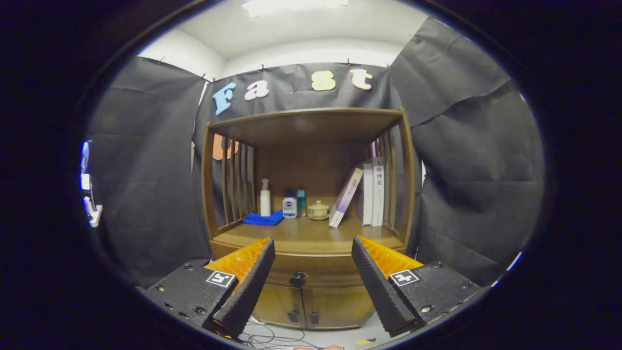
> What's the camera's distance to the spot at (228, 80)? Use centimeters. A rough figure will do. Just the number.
112
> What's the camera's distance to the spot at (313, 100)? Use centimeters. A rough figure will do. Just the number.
110
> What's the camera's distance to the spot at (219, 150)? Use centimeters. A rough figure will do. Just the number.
102
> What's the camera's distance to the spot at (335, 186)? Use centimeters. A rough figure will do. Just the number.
68
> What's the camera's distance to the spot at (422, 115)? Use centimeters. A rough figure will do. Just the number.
76
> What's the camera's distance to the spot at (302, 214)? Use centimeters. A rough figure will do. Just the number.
66
